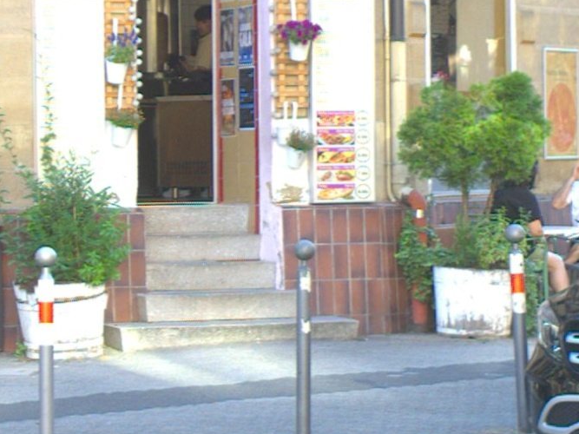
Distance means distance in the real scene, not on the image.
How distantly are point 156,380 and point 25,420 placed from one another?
1987mm

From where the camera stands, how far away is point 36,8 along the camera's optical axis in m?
20.2

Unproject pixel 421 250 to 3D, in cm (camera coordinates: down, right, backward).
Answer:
(23, 93, -2119)

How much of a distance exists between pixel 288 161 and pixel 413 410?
466 centimetres

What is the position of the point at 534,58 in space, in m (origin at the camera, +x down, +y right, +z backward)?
(-1.22, 1.89, -23.15)

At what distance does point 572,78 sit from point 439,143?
303cm

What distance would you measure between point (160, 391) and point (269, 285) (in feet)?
10.7

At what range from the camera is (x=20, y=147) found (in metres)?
20.2

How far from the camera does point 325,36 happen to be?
20.6m

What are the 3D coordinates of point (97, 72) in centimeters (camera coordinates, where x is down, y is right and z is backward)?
(-98, -130, -2023)

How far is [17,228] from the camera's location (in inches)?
782

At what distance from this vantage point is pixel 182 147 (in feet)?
81.8

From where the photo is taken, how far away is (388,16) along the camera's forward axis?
21.1 metres

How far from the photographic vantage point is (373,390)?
17871 mm

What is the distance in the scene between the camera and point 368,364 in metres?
19.2

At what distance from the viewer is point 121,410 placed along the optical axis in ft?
54.9

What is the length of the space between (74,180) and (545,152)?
3263 millimetres
